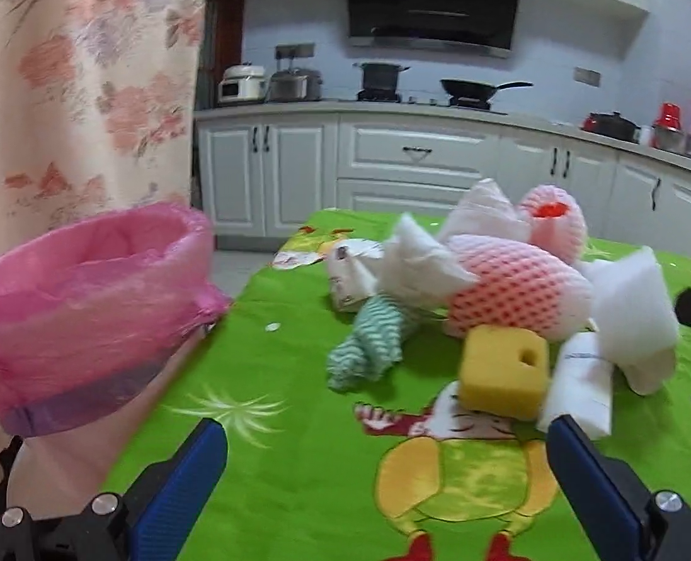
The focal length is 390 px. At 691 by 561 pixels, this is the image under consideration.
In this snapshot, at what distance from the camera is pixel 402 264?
0.26 meters

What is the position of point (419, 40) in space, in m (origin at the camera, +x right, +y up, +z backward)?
(0.375, 1.360, -1.854)

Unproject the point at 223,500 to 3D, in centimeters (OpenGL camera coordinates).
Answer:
(-6.4, -10.7, -16.3)

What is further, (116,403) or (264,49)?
(264,49)

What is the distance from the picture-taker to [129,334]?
208 millimetres

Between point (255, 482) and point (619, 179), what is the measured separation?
188.8 centimetres

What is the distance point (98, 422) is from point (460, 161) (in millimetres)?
1716

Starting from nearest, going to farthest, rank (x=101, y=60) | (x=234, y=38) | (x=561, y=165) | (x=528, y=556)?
(x=528, y=556)
(x=101, y=60)
(x=561, y=165)
(x=234, y=38)

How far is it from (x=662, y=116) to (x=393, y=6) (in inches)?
56.80

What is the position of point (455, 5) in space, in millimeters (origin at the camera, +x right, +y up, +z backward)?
(521, 1470, -1610)

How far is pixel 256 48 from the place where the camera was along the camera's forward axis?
6.985 ft

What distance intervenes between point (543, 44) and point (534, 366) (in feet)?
7.64

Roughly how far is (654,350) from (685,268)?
0.43 metres

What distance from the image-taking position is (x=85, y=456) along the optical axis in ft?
0.64

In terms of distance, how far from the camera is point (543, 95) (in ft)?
6.11

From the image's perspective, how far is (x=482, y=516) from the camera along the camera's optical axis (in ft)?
0.50

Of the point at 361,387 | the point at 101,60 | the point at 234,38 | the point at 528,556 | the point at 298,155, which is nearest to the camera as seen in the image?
the point at 528,556

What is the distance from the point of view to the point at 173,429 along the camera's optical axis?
20.4 cm

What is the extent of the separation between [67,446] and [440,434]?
0.25 metres

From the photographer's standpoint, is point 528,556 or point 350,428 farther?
point 350,428

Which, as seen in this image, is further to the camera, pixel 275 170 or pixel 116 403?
pixel 275 170

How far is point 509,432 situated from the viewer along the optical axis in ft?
0.65

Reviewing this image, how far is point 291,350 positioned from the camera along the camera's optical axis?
0.904 feet
